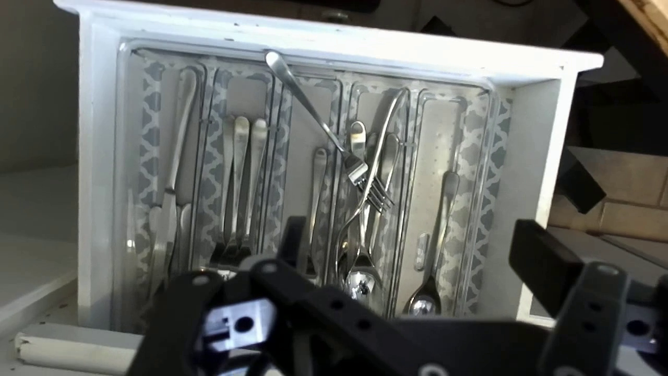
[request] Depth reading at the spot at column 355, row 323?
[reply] Around 8.6 centimetres
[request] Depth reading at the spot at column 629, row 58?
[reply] Around 38.7 centimetres
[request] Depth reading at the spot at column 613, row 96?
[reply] Around 55.2 centimetres
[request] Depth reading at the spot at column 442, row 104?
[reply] Around 36.8 centimetres
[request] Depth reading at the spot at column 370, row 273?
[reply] Around 37.0 centimetres
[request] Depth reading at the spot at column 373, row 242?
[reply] Around 37.7 centimetres
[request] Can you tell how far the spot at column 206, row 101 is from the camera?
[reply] Around 37.0 centimetres
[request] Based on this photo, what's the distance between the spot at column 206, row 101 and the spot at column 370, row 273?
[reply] Around 23.0 centimetres
